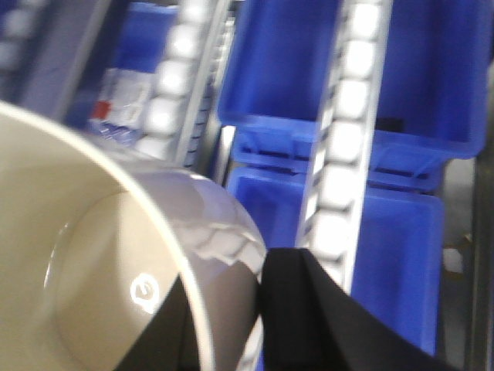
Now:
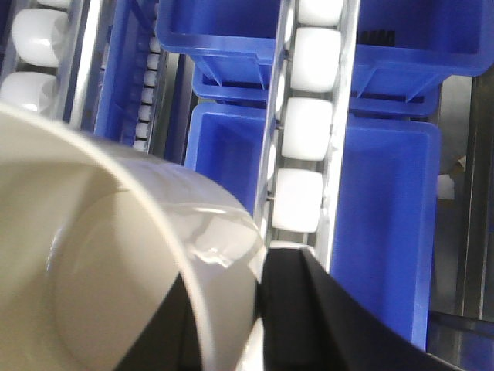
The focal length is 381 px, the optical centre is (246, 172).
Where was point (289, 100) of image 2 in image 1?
[326, 163]
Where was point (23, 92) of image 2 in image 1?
[153, 147]
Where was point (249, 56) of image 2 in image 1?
[285, 133]
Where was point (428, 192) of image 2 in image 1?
[433, 256]
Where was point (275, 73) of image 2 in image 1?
[316, 145]
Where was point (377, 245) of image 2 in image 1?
[388, 307]
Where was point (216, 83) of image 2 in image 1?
[254, 152]
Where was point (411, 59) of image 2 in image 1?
[415, 143]
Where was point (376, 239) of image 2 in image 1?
[387, 302]
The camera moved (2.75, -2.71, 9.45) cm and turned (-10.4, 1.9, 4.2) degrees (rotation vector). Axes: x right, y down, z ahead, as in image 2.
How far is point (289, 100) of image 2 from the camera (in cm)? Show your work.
Same point in image 1: (326, 163)
Lens distortion: small
Without the rotation = (326, 163) rotated by (10.4, -1.9, -4.2) degrees = (311, 88)
Shift in x = 311 - 289 = 22 px
Pixels from centre = 311 - 246 = 65 px
Depth = (focal length · move right - pixels from centre · move ahead) / shift = (381 · 2.75 - 65 · 9.45) / 22 = (1047.75 - 614.25) / 22 = 433.5 / 22 = 19.7 cm
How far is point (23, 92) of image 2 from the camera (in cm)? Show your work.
Same point in image 1: (153, 147)
Lens distortion: small
Without the rotation = (153, 147) rotated by (10.4, -1.9, -4.2) degrees = (132, 83)
Shift in x = 132 - 23 = 109 px
Pixels from centre = 132 - 246 = -114 px
Depth = (focal length · move right - pixels from centre · move ahead) / shift = (381 · 2.75 - (-114) · 9.45) / 109 = (1047.75 - (-1077.3)) / 109 = 2125.05 / 109 = 19.5 cm
